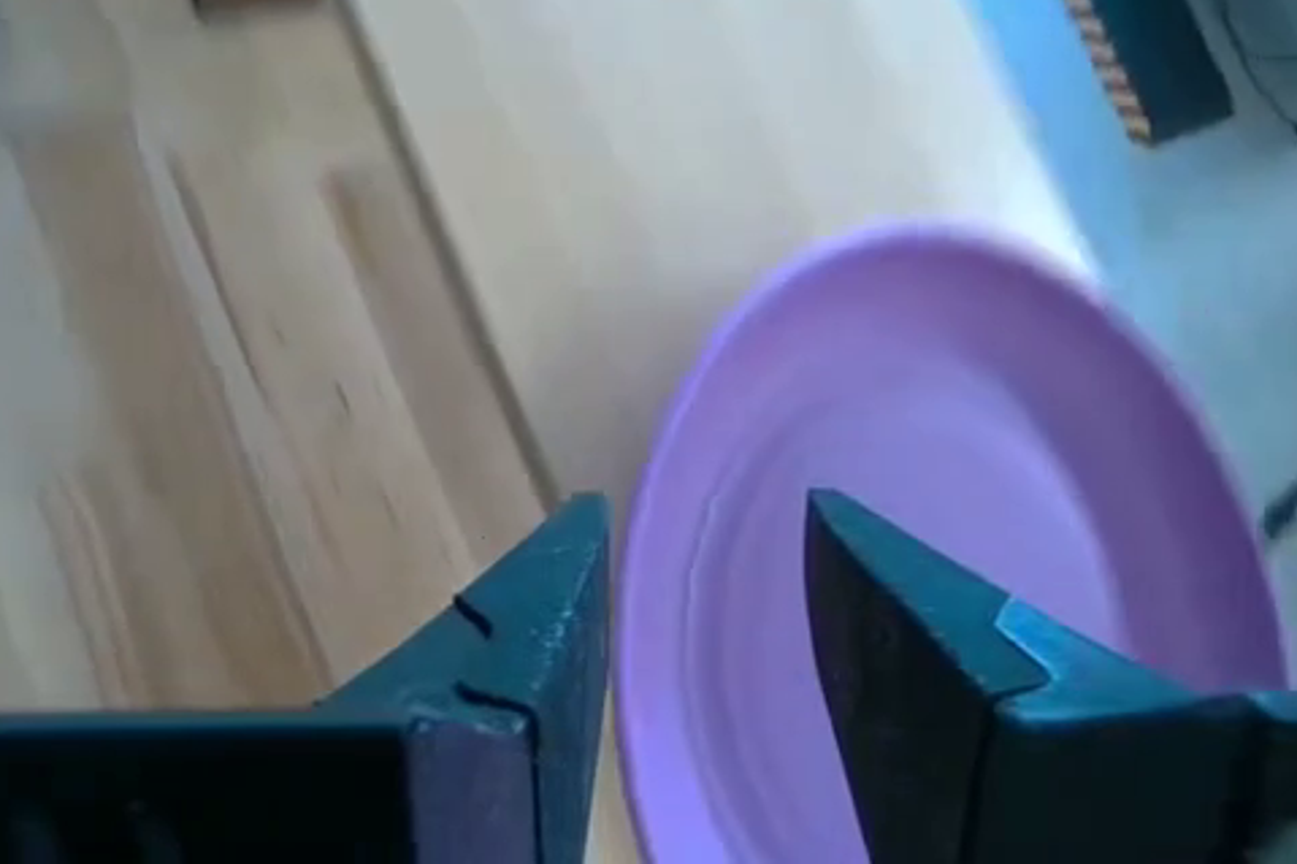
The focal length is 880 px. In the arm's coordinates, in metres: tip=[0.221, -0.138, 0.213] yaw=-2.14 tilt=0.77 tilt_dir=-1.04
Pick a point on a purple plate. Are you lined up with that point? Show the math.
Purple plate: at (970, 486)
Spot straight below the gripper: (405, 613)
Error right in the image: about 0.123 m
Error up in the image: about 0.029 m
Image right, in the arm's axes = (cos(yaw), sin(yaw)) = (cos(-2.14), sin(-2.14)) = (-0.539, -0.842)
Image up, in the arm's axes = (-sin(yaw), cos(yaw)) = (0.842, -0.539)
Move = error right * image right + error up * image up = 0.123 * (-0.539, -0.842) + 0.029 * (0.842, -0.539) = (-0.042, -0.119) m
Goal = tip + move = (0.221, -0.138) + (-0.042, -0.119) = (0.179, -0.257) m
Length of the move = sqrt((-0.042)^2 + (-0.119)^2) = 0.126 m
Lined up (within 0.02 m)? 0.126 >= 0.02, so no
